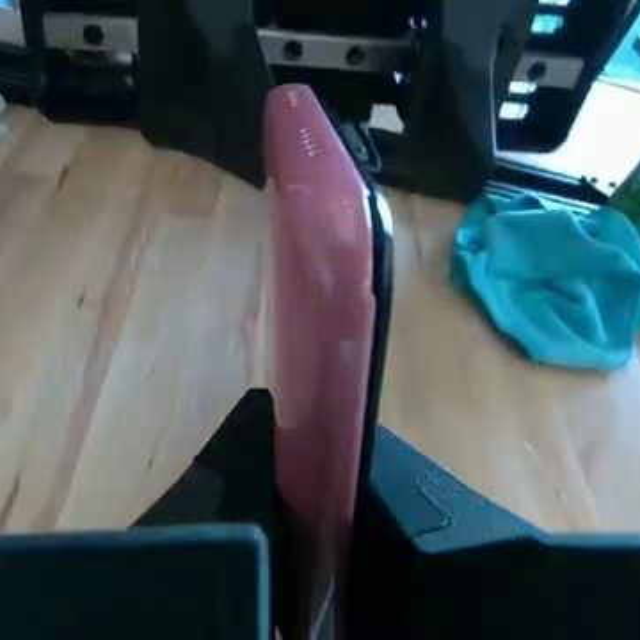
For a two-finger grasp, how wide is the microfiber cloth at [576, 281]? I need it in inches.
Approximately 6 inches

How far does the camera sit from the pink phone at [331, 214]? I need it in inches.
Approximately 2 inches

In this picture, how far from the camera is the microfiber cloth at [576, 281]? I need it in inches.
Approximately 18 inches

